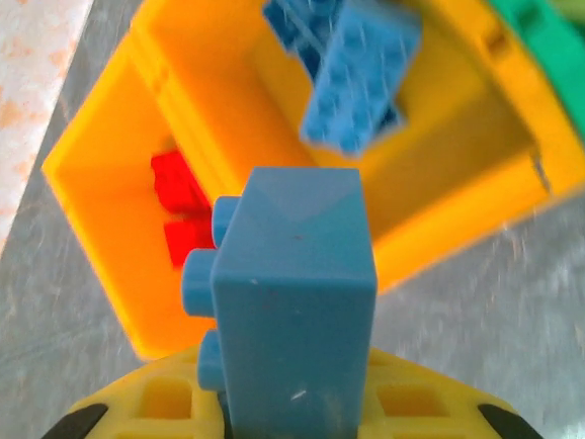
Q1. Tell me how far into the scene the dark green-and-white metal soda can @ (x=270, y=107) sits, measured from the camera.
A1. I can't tell, because I don't see any dark green-and-white metal soda can.

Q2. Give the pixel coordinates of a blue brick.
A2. (x=291, y=306)

